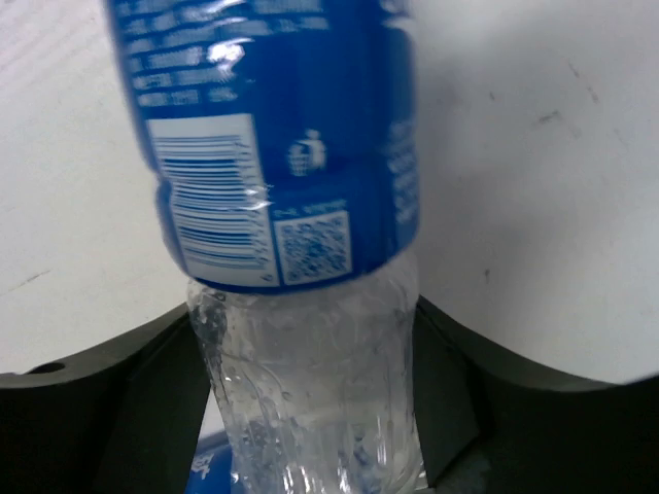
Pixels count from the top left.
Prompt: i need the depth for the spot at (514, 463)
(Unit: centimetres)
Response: 6.2 centimetres

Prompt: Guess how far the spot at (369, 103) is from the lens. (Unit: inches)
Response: 3.4 inches

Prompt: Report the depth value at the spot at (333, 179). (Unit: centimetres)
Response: 8.6 centimetres

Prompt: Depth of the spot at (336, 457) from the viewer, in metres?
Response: 0.131 metres

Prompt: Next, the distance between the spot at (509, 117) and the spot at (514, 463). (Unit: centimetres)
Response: 10.3 centimetres

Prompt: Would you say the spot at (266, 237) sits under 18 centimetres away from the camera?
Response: yes

